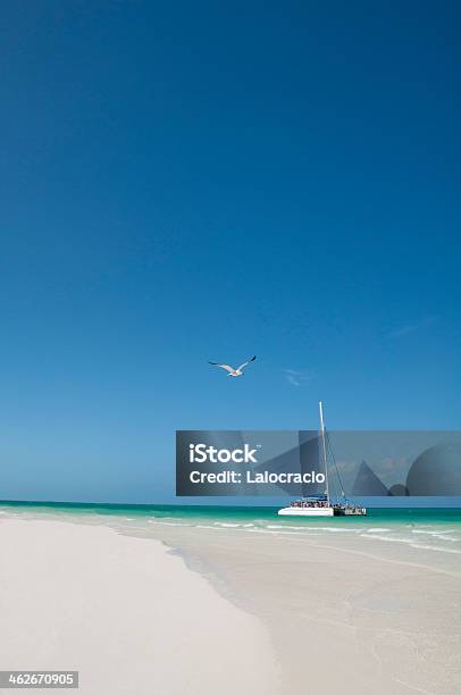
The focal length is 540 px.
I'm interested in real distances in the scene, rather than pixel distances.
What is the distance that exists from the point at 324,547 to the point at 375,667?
20995mm

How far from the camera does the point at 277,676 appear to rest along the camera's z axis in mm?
6719

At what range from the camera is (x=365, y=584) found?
14812 mm

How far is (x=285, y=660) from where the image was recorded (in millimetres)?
7402

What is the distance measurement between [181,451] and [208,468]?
2.39 m

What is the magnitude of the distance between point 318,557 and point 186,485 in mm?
18338

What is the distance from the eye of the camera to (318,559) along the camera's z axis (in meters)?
21.4

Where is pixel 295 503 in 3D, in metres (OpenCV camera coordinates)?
(9.66, 23.11, 79.94)

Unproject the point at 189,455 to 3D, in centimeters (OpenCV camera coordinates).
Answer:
(-303, 792, 3944)

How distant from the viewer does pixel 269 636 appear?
868 centimetres

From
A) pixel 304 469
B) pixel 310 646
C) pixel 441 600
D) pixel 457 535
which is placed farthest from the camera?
pixel 304 469

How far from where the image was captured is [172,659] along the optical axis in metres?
7.28

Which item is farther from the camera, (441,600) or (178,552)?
(178,552)

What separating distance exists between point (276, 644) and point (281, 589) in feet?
18.3

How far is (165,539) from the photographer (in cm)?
3072

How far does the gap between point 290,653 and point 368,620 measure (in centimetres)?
304

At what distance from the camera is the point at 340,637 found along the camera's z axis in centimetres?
879

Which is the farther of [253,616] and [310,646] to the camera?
[253,616]

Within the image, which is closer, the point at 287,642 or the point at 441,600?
the point at 287,642

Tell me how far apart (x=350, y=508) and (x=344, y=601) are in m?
69.5

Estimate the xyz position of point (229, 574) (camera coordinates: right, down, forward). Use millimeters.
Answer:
(-17, 6822, 16266)

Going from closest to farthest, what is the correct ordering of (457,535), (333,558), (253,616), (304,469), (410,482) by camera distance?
(253,616) < (333,558) < (457,535) < (410,482) < (304,469)

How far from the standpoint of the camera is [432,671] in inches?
279
